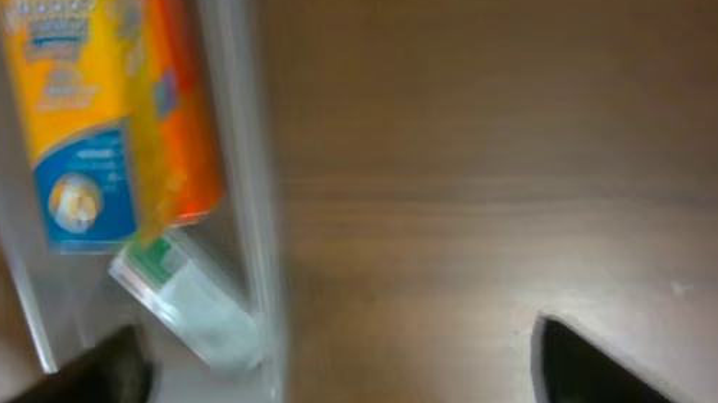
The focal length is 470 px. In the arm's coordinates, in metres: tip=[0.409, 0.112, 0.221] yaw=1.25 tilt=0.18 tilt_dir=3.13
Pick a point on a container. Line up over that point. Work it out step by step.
Container: at (76, 304)
Where the gripper would land: (342, 145)
Offset right in the picture ≈ -0.205 m
Offset up in the picture ≈ -0.129 m
Picture right, in the arm's axes = (cos(yaw), sin(yaw)) = (cos(1.25), sin(1.25)) = (0.315, 0.949)
Picture up, in the arm's axes = (-sin(yaw), cos(yaw)) = (-0.949, 0.315)
Move = offset right × picture right + offset up × picture up = -0.205 × (0.315, 0.949) + (-0.129) × (-0.949, 0.315) = (0.058, -0.235) m
Target = tip + move = (0.409, 0.112) + (0.058, -0.235) = (0.467, -0.123) m
Distance to move = √(0.058² + (-0.235)²) = 0.242 m
Lined up to begin with (within 0.02 m)? 0.242 ≥ 0.02, so no
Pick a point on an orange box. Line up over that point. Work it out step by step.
Orange box: at (189, 137)
Where the gripper would land: (342, 145)
Offset right in the picture ≈ -0.095 m
Offset up in the picture ≈ 0.008 m
Picture right, in the arm's axes = (cos(yaw), sin(yaw)) = (cos(1.25), sin(1.25)) = (0.315, 0.949)
Picture up, in the arm's axes = (-sin(yaw), cos(yaw)) = (-0.949, 0.315)
Move = offset right × picture right + offset up × picture up = -0.095 × (0.315, 0.949) + 0.008 × (-0.949, 0.315) = (-0.038, -0.088) m
Target = tip + move = (0.409, 0.112) + (-0.038, -0.088) = (0.371, 0.024) m
Distance to move = √((-0.038)² + (-0.088)²) = 0.096 m
Lined up to begin with (within 0.02 m)? 0.096 ≥ 0.02, so no
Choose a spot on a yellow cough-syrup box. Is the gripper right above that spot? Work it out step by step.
Yellow cough-syrup box: at (68, 0)
Where the gripper would land: (342, 145)
Offset right in the picture ≈ -0.128 m
Offset up in the picture ≈ 0.083 m
Picture right, in the arm's axes = (cos(yaw), sin(yaw)) = (cos(1.25), sin(1.25)) = (0.315, 0.949)
Picture up, in the arm's axes = (-sin(yaw), cos(yaw)) = (-0.949, 0.315)
Move = offset right × picture right + offset up × picture up = -0.128 × (0.315, 0.949) + 0.083 × (-0.949, 0.315) = (-0.119, -0.095) m
Target = tip + move = (0.409, 0.112) + (-0.119, -0.095) = (0.290, 0.017) m
Distance to move = √((-0.119)² + (-0.095)²) = 0.152 m
Lined up (within 0.02 m)? 0.152 ≥ 0.02, so no
